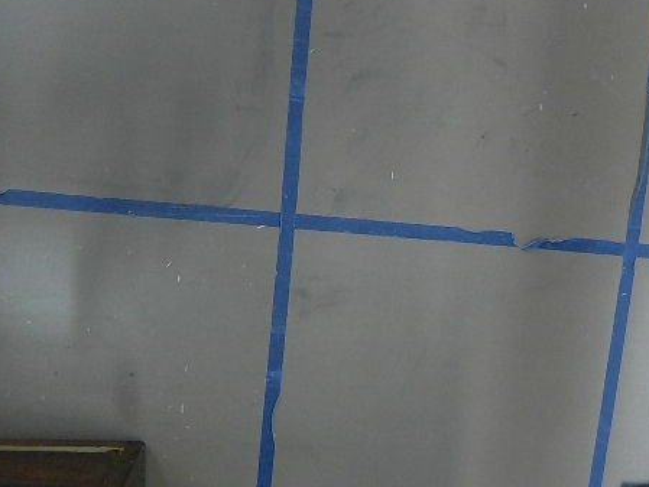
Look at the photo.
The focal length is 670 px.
Q: Does the gap between the lens and the surface at (581, 243) exceed 60 cm? Reply YES or NO.
A: NO.
Q: Distance of the surface at (583, 252) relative to the surface at (346, 168)? In cm, please.
A: 17.3
Q: Would you say the surface at (190, 330) sits under 100 cm away from the camera? Reply YES or NO.
A: YES.
